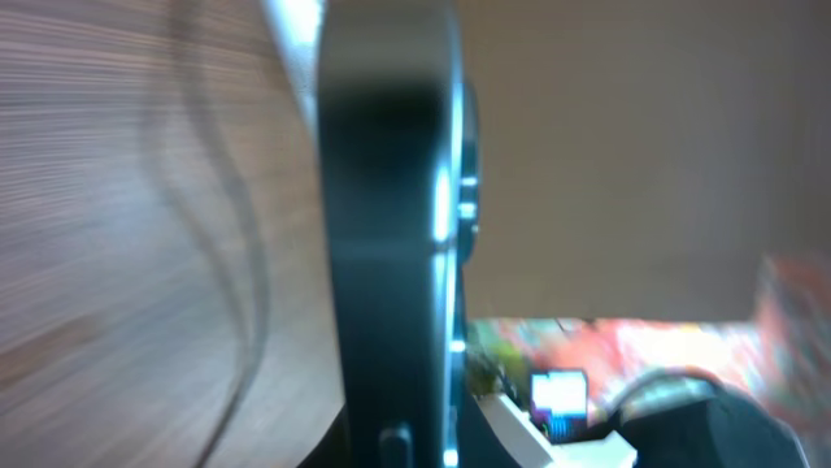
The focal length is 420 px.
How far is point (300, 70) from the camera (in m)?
0.389
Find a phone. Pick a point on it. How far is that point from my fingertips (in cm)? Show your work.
Where the fingertips would meet: at (411, 384), depth ≈ 9.5 cm
Phone: at (558, 384), depth ≈ 251.3 cm
Forward = object depth − fingertip depth = 251.3 − 9.5 = 241.8 cm
Right of the fingertips ≈ 85.8 cm
Down from the fingertips ≈ 85.6 cm
Total distance = √(forward² + right² + down²) = √(241.8² + 85.8² + 85.6²) = 270.5 cm
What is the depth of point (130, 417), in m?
0.237
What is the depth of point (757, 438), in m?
0.192
